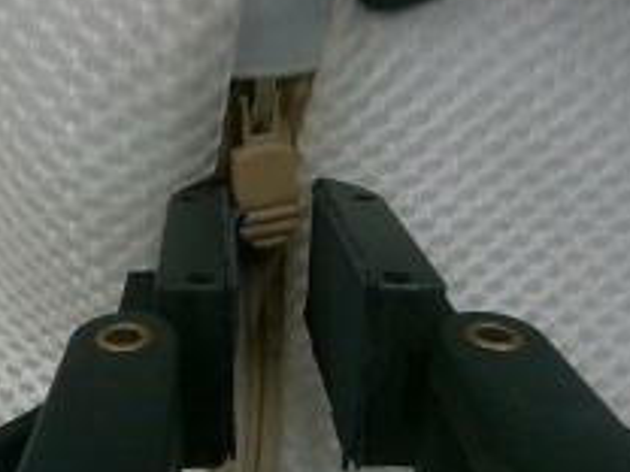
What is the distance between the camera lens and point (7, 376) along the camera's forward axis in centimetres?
13.3

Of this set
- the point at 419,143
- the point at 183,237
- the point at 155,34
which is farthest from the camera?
the point at 419,143

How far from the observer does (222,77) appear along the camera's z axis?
11.0cm

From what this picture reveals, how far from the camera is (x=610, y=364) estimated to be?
0.14m

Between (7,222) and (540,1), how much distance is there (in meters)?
0.11

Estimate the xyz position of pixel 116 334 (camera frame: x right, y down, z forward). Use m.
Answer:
(-0.021, 0.010, 0.067)

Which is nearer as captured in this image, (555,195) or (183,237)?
(183,237)

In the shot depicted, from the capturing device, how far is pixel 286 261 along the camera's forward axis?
0.11 m

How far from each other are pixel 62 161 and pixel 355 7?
2.50 inches

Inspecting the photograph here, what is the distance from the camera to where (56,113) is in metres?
0.12

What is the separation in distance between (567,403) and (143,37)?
91 millimetres

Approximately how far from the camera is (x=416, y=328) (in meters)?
0.07

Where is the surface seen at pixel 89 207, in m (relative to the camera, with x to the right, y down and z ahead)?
(-0.043, -0.006, 0.121)

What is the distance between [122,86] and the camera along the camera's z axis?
11.8 centimetres

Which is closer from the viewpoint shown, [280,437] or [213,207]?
[213,207]

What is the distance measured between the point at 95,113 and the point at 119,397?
0.08 meters

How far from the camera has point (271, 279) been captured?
0.12 meters

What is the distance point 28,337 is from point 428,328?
0.325ft

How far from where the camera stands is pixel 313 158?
12.5 cm

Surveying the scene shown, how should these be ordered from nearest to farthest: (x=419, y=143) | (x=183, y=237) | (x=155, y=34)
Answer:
(x=183, y=237) < (x=155, y=34) < (x=419, y=143)

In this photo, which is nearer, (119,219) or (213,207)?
(213,207)

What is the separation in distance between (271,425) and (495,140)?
70 millimetres

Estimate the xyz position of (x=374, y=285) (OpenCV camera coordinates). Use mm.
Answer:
(6, 6, 74)
